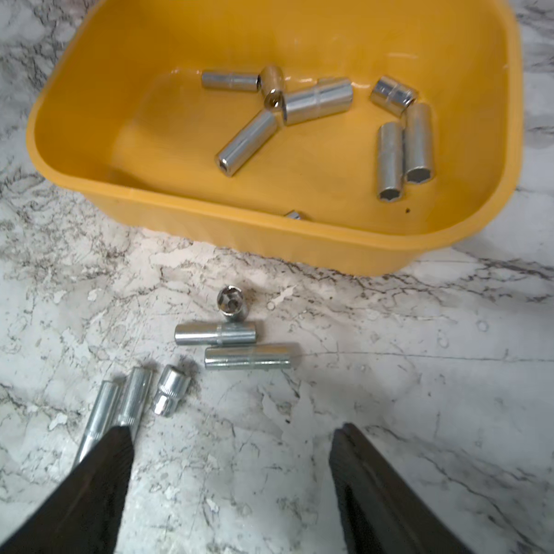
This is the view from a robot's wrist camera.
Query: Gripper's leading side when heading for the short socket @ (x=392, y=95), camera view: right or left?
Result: right
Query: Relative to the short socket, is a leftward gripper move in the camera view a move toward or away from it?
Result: away from
